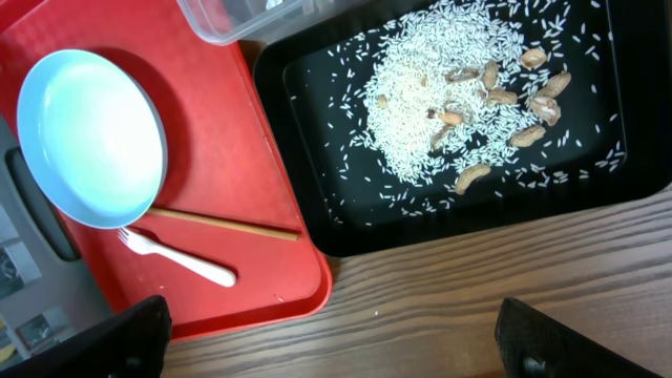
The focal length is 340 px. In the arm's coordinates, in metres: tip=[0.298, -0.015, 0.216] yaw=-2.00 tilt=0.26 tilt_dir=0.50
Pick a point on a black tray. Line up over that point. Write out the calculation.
Black tray: at (295, 88)
Spot straight below the gripper: (385, 161)
Gap right in the image ≈ -0.084 m
Gap up in the image ≈ 0.063 m
Image right, in the arm's axes = (cos(yaw), sin(yaw)) = (cos(-2.00), sin(-2.00)) = (-0.416, -0.909)
Image up, in the arm's axes = (-sin(yaw), cos(yaw)) = (0.909, -0.416)
Move = gap right × image right + gap up × image up = -0.084 × (-0.416, -0.909) + 0.063 × (0.909, -0.416) = (0.092, 0.050) m
New position = tip + move = (0.298, -0.015) + (0.092, 0.050) = (0.390, 0.035) m
Length of the move = √(0.092² + 0.050²) = 0.105 m
Lined up already (within 0.02 m)? 0.105 ≥ 0.02, so no
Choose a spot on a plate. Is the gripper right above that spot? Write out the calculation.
Plate: at (91, 137)
Spot straight below the gripper: (385, 161)
Gap right in the image ≈ -0.319 m
Gap up in the image ≈ 0.011 m
Image right, in the arm's axes = (cos(yaw), sin(yaw)) = (cos(-2.00), sin(-2.00)) = (-0.416, -0.909)
Image up, in the arm's axes = (-sin(yaw), cos(yaw)) = (0.909, -0.416)
Move = gap right × image right + gap up × image up = -0.319 × (-0.416, -0.909) + 0.011 × (0.909, -0.416) = (0.143, 0.285) m
New position = tip + move = (0.298, -0.015) + (0.143, 0.285) = (0.441, 0.270) m
Length of the move = √(0.143² + 0.285²) = 0.319 m
Lined up (within 0.02 m)? 0.319 ≥ 0.02, so no
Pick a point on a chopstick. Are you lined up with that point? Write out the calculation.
Chopstick: at (288, 235)
Spot straight below the gripper: (385, 161)
Gap right in the image ≈ -0.095 m
Gap up in the image ≈ -0.082 m
Image right, in the arm's axes = (cos(yaw), sin(yaw)) = (cos(-2.00), sin(-2.00)) = (-0.416, -0.909)
Image up, in the arm's axes = (-sin(yaw), cos(yaw)) = (0.909, -0.416)
Move = gap right × image right + gap up × image up = -0.095 × (-0.416, -0.909) + (-0.082) × (0.909, -0.416) = (-0.035, 0.120) m
New position = tip + move = (0.298, -0.015) + (-0.035, 0.120) = (0.263, 0.105) m
Length of the move = √((-0.035)² + 0.120²) = 0.125 m
Lined up (within 0.02 m)? 0.125 ≥ 0.02, so no
